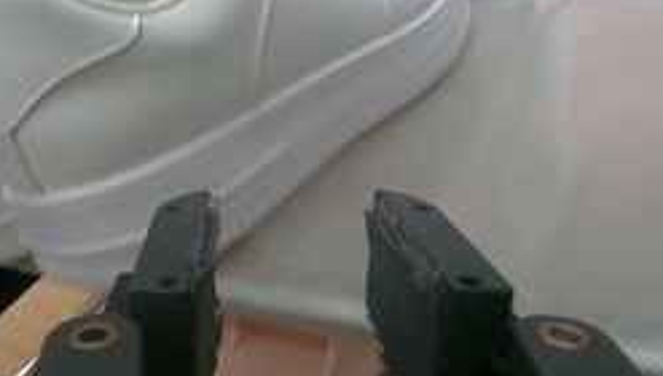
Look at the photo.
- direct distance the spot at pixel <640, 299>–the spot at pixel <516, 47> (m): 0.155
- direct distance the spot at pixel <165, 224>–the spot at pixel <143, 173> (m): 0.088
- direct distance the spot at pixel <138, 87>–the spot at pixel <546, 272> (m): 0.126
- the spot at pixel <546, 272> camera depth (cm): 16.5
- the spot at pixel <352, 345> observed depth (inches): 13.5
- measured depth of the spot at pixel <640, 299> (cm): 15.0
